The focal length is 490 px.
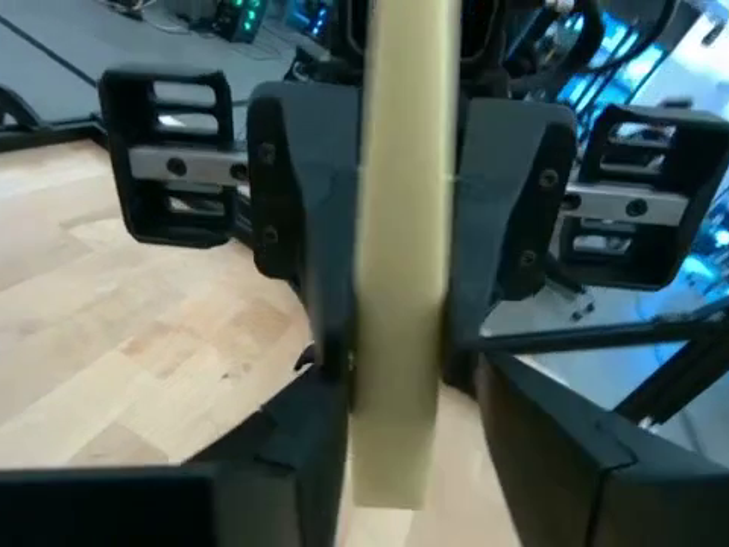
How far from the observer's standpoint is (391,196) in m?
0.094

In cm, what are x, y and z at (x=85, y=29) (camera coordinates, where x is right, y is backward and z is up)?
(-181.9, -320.6, 159.2)

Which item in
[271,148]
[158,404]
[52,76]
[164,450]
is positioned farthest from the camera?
[52,76]

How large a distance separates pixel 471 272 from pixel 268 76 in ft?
15.057

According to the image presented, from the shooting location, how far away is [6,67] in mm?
2371

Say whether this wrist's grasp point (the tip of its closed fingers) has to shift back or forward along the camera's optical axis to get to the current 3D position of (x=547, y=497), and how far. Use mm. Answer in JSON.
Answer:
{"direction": "back", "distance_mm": 36}

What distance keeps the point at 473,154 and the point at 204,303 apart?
414mm

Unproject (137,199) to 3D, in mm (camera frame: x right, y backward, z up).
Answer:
(-76, -165, 25)

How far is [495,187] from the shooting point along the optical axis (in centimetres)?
11.7

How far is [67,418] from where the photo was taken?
13.05 inches

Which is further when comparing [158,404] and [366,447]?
[158,404]

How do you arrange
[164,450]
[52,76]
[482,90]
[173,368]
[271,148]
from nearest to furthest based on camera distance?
[271,148]
[482,90]
[164,450]
[173,368]
[52,76]

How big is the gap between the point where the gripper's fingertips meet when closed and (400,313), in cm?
2.0

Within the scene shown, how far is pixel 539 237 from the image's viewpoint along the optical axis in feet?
0.473

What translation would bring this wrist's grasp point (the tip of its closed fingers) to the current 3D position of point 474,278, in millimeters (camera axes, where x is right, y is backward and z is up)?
(11, 13, 19)

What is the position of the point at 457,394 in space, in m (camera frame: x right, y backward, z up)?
(0.111, -0.582, -0.143)

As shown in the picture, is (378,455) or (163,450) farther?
(163,450)

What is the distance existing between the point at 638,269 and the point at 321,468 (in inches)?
5.52

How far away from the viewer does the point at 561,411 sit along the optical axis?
0.074 meters

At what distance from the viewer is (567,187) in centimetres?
13.9

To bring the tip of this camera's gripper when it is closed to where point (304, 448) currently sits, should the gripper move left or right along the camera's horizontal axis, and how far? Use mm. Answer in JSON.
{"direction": "left", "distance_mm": 18}

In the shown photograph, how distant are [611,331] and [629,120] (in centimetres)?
42.4

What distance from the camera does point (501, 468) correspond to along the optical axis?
91 millimetres

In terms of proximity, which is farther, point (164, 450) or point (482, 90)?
point (164, 450)

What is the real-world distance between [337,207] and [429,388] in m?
0.043

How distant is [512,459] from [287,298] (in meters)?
0.487

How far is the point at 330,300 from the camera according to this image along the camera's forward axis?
90 millimetres
